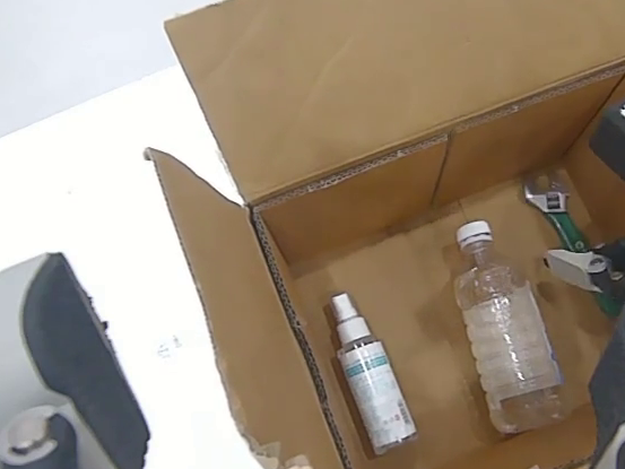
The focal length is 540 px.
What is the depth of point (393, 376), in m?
0.495
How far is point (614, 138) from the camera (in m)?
0.277
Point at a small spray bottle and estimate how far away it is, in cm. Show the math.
Location: (373, 384)
Edges: (337, 294), (397, 445)
Span in the image = sqrt((397 - 337)**2 + (445 - 294)**2) = 162 px
True span ~ 14.0 cm
Depth = focal length * true span / span in the image = 540 * 14.0 / 162 = 46.7 cm
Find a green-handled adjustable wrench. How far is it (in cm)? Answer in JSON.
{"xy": [544, 193], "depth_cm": 52.4}
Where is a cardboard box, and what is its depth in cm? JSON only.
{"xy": [383, 98], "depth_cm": 35.8}
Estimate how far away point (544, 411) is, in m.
0.444
